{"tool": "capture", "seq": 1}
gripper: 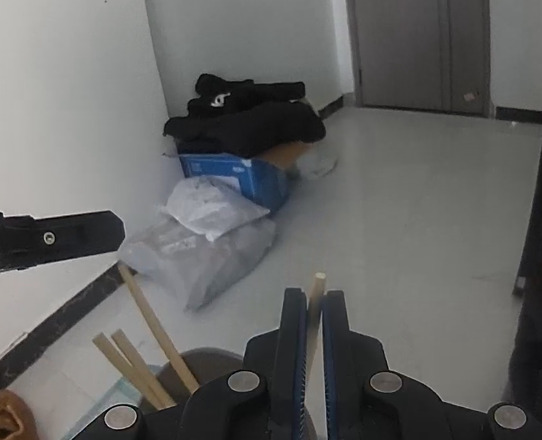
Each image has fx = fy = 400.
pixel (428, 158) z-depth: 1.70 meters
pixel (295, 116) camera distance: 1.39 meters
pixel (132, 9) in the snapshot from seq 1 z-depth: 1.08 meters
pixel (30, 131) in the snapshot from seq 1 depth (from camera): 0.92 meters
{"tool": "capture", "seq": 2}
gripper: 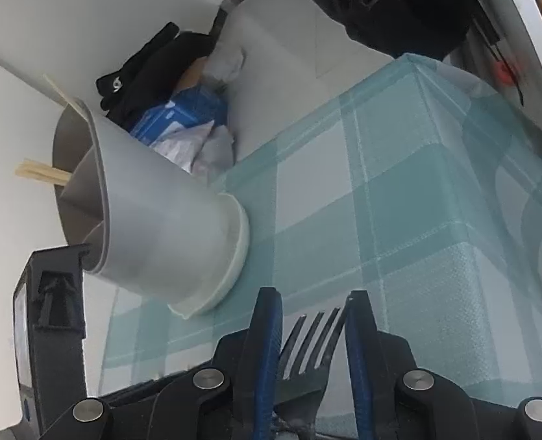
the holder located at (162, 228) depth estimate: 0.28 meters
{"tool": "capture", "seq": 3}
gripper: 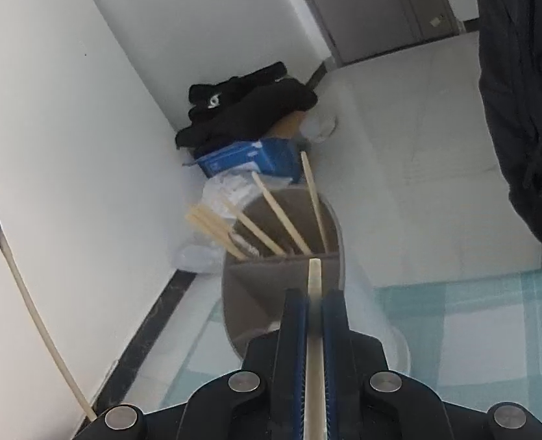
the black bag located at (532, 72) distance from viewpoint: 0.32 meters
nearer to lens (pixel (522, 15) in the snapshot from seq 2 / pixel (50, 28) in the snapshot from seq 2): pixel (522, 15) in the snapshot from seq 2
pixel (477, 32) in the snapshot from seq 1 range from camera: 1.82 meters
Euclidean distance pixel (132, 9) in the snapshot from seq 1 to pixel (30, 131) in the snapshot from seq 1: 0.49 meters
